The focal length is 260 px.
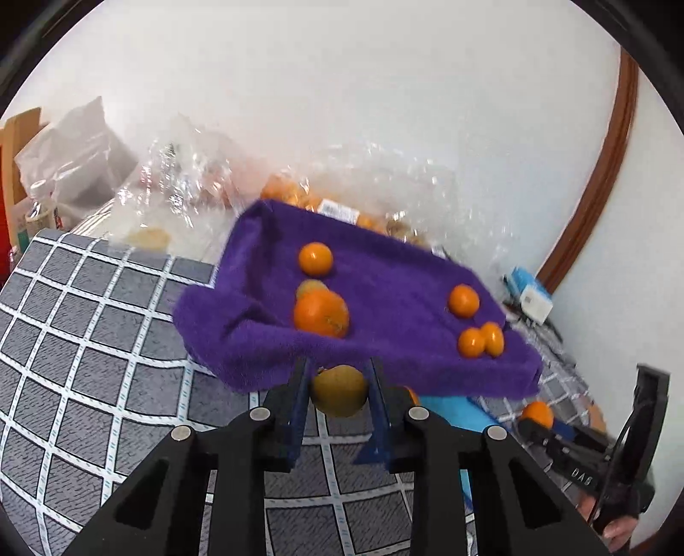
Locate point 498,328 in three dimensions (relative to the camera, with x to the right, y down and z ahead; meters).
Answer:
(0.194, 0.038, 0.274)

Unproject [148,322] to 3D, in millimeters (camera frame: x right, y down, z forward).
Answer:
(-131, 18, 148)

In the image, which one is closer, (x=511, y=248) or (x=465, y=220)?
(x=465, y=220)

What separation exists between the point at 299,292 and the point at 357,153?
0.898 feet

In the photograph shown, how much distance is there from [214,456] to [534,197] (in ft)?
2.336

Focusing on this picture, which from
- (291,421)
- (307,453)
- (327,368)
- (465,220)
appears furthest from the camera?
(465,220)

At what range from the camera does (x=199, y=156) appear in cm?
25.4

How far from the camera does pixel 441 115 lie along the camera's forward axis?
0.368 meters

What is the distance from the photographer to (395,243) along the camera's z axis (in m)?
0.344

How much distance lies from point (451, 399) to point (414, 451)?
6.50 inches

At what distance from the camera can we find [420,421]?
72 mm

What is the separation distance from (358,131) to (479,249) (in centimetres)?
31.7

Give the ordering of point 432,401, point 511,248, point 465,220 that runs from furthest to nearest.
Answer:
point 511,248
point 465,220
point 432,401

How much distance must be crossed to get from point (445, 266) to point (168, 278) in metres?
0.353

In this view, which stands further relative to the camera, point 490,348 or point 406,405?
point 490,348

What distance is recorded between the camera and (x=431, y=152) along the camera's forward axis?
0.413m

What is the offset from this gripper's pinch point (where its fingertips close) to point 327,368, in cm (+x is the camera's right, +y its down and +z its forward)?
(-0.6, 0.9, 2.8)

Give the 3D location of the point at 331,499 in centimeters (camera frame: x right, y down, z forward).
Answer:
(-0.4, 11.1, 11.2)

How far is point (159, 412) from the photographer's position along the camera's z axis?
0.110 m

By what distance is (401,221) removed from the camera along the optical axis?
417 mm

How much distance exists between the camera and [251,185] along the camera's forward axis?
0.928ft

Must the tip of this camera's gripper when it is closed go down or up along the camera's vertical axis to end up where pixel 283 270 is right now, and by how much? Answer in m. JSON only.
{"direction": "up", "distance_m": 0.060}

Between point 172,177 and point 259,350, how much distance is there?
0.238 meters

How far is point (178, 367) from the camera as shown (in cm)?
13.6

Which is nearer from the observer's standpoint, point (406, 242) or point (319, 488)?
point (319, 488)

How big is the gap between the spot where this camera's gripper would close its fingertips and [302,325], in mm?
51

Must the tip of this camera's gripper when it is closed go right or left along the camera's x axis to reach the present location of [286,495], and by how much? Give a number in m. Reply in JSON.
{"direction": "left", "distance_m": 0.027}
